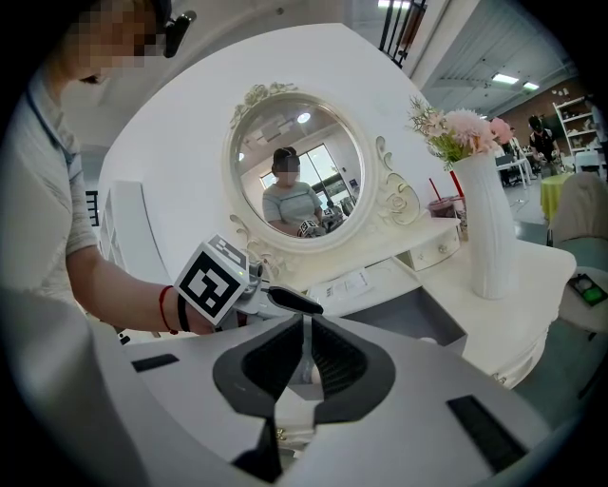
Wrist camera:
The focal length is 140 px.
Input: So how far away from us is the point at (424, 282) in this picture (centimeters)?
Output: Approximately 20.8 cm
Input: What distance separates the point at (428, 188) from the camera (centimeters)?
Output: Approximately 39.8 cm
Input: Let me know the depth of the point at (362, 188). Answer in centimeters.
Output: Approximately 44.7 cm
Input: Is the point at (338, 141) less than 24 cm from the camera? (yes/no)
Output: No
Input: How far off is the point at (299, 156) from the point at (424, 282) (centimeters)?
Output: Approximately 53.8 cm
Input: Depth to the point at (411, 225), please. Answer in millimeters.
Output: Approximately 420 mm
